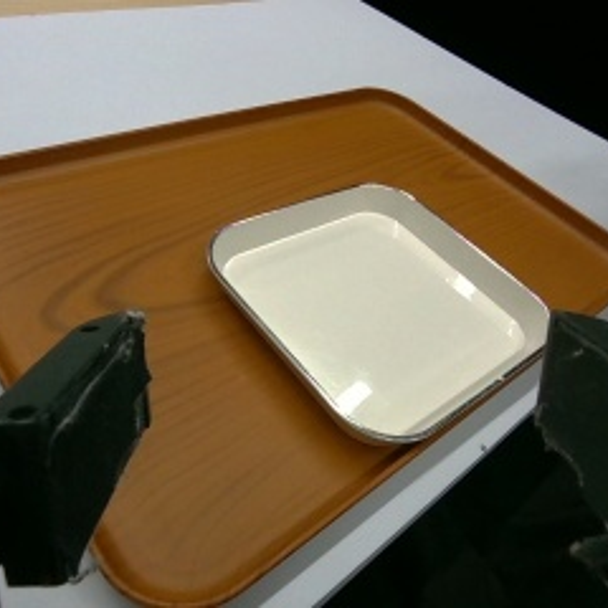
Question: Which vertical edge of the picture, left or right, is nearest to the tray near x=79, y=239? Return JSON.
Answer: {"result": "left"}

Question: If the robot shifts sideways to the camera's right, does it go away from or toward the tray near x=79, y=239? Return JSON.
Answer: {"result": "away from"}

